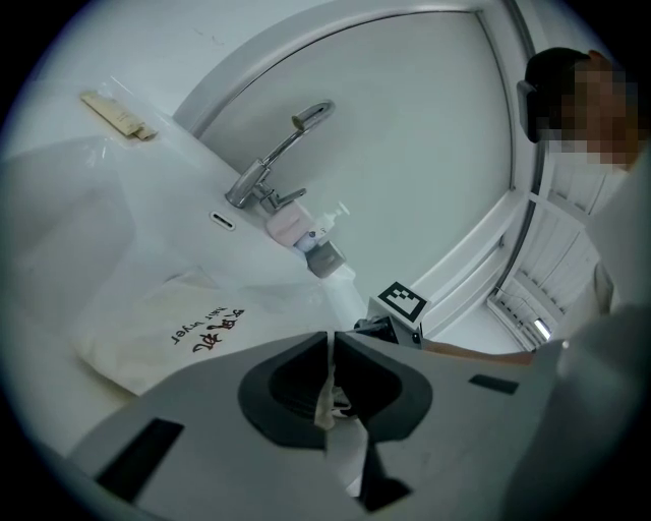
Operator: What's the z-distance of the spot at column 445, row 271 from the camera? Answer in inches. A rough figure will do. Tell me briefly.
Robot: About 45 inches.
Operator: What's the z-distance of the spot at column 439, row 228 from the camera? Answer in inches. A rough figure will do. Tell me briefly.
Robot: About 36 inches.
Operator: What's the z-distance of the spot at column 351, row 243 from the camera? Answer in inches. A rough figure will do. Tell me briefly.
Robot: About 29 inches.
